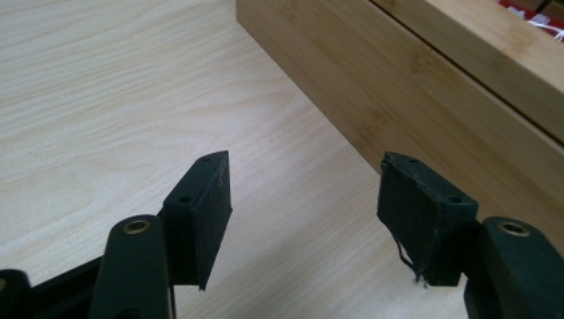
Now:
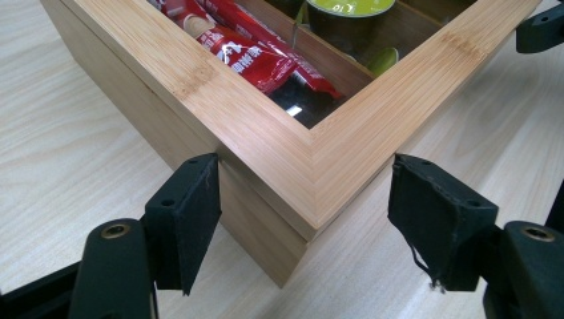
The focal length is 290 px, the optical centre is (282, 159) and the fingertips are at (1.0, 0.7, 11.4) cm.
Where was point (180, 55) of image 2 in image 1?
[484, 12]
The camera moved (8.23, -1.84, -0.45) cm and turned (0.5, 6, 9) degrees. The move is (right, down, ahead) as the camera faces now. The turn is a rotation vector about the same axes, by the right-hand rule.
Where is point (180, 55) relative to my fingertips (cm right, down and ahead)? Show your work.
Same point in image 1: (484, 12)
Lens distortion: small
Without the rotation = (484, 12) rotated by (-0.5, -6, -9) degrees = (418, -2)
Shift in x = 418 - 180 = 238 px
Pixels from centre = 418 - 282 = 136 px
Depth = (focal length * move right - pixels from centre * move ahead) / shift = (290 * 8.23 - 136 * (-0.45)) / 238 = (2386.7 - (-61.2)) / 238 = 2447.9 / 238 = 10.3 cm
Right of the camera = (x - centre x) * depth / focal length = (180 - 282) * 10.3 / 290 = -3.6 cm
Down from the camera = (y - centre y) * depth / focal length = (55 - 159) * 10.3 / 290 = -3.7 cm
Offset = (right, down, depth) - fingertips = (-3.6, -3.7, 10.3) - (1.0, 0.7, 11.4) = (-4.6, -4.4, -1.1) cm
Between the fingers? no
